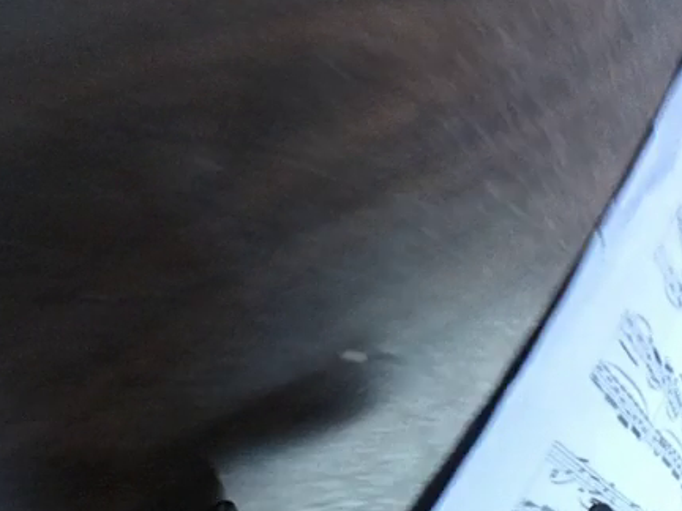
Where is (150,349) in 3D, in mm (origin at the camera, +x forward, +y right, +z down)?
(92, -35, 17)

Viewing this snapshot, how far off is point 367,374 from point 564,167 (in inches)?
2.93

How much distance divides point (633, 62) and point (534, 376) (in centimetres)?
10.2

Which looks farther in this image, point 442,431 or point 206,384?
point 442,431

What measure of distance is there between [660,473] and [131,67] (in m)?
0.21

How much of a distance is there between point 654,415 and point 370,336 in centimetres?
12.3

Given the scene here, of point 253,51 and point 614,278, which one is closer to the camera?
point 253,51

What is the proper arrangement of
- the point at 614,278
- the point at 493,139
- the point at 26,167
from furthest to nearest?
the point at 614,278, the point at 493,139, the point at 26,167

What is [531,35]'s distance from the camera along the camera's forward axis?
0.399ft

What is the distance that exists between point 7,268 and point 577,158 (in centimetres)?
13.5

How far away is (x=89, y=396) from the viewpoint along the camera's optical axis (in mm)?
87

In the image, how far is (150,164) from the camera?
89 millimetres

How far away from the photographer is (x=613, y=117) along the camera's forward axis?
0.14 meters

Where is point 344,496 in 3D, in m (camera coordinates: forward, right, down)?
(0.110, 0.000, 0.053)

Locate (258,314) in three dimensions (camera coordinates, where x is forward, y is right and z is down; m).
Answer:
(0.100, -0.016, 0.011)

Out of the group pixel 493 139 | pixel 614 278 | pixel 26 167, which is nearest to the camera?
pixel 26 167

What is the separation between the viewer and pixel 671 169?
0.500 ft

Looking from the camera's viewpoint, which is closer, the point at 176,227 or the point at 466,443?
the point at 176,227

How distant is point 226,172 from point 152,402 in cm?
4.4

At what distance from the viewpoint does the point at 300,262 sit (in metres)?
0.10

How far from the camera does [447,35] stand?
11.2 cm

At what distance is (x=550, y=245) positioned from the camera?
0.13 meters

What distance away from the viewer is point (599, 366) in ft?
0.47
